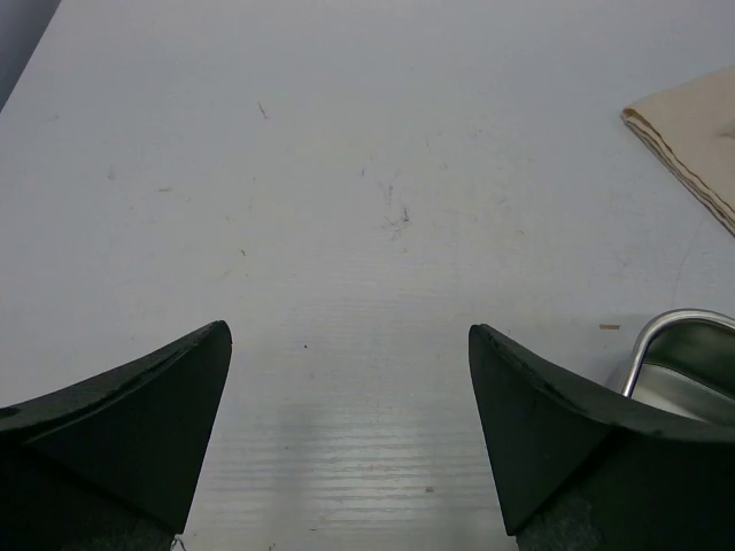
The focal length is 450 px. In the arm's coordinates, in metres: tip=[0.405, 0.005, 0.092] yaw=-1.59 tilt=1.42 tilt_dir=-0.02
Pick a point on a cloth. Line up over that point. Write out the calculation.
Cloth: at (685, 123)
Where the gripper would land: (360, 397)
Gap right in the image ~ 0.210 m
Gap up in the image ~ 0.179 m
Image right, in the arm's axes = (cos(yaw), sin(yaw)) = (cos(-1.59), sin(-1.59)) = (-0.019, -1.000)
Image up, in the arm's axes = (-sin(yaw), cos(yaw)) = (1.000, -0.019)
Move = gap right * image right + gap up * image up = 0.210 * (-0.019, -1.000) + 0.179 * (1.000, -0.019) = (0.175, -0.213) m
Target = tip + move = (0.405, 0.005) + (0.175, -0.213) = (0.580, -0.208) m
Distance to move = sqrt(0.175**2 + (-0.213)**2) = 0.276 m
Already lined up (within 0.02 m)? 0.276 >= 0.02, so no
